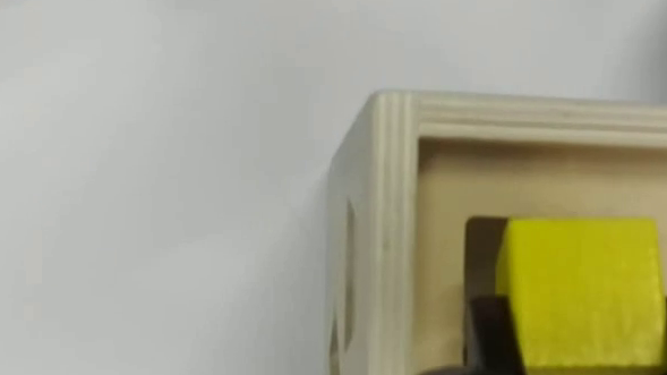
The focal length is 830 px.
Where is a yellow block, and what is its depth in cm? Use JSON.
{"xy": [581, 275], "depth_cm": 15.9}
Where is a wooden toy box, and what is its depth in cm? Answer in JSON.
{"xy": [450, 159], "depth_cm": 17.5}
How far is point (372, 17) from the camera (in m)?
0.311
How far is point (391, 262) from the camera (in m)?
0.165
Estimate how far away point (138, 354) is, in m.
0.297
